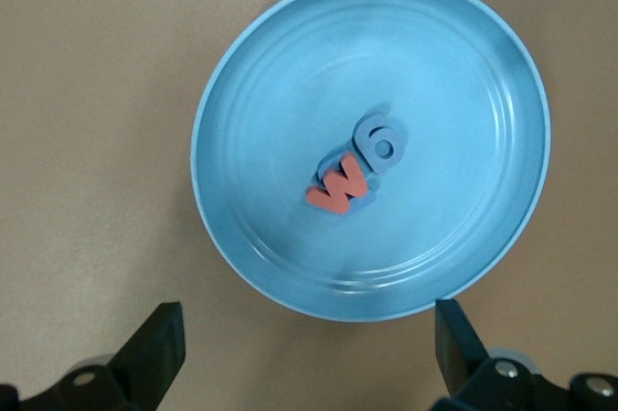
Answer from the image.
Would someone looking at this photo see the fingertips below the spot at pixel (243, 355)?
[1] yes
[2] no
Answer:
2
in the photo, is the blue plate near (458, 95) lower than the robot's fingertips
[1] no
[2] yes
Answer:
1
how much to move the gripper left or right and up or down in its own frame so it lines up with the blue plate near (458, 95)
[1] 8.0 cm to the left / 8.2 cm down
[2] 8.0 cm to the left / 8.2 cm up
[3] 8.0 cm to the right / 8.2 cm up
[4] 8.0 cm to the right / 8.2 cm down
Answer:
3
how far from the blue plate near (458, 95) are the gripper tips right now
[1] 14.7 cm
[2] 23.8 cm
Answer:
1
